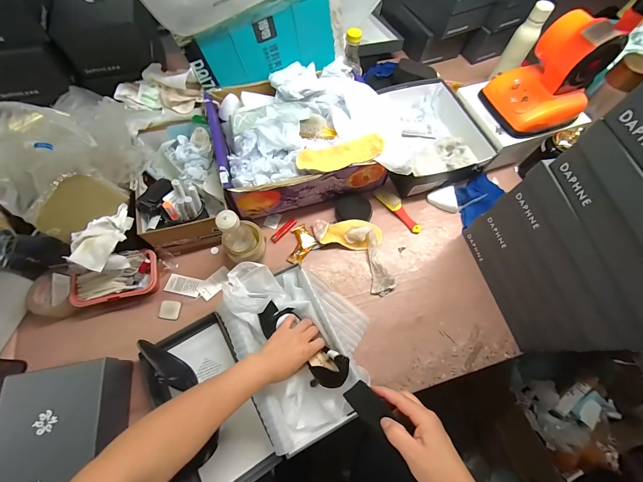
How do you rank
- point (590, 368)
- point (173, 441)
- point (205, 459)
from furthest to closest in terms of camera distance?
1. point (590, 368)
2. point (205, 459)
3. point (173, 441)

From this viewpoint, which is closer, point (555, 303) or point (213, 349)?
point (555, 303)

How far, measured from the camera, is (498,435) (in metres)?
0.939

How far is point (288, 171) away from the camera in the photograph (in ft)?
2.020

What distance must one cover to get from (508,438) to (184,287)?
3.560 ft

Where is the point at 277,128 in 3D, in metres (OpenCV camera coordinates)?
(-0.099, -0.252, 0.629)

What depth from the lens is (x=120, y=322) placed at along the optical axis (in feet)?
2.038

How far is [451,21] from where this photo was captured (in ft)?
2.698

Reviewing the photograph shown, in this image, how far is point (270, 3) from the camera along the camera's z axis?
57.2 cm

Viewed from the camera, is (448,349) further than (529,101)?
No

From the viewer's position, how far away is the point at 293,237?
699mm

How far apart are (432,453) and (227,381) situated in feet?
0.885

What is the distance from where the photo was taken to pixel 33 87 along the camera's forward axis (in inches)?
27.98

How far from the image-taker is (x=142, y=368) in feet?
1.801

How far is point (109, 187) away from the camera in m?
0.598

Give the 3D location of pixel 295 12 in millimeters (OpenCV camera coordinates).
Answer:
(-55, -492, 603)

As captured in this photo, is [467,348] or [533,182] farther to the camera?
[467,348]

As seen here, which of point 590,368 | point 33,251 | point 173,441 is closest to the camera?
point 173,441

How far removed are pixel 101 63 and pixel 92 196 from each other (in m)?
0.394

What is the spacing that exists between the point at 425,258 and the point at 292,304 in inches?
13.91

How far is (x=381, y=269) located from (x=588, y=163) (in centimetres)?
40.1

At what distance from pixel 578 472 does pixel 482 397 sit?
0.275 metres

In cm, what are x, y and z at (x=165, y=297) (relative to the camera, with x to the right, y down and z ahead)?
(-35.2, 12.6, 63.4)
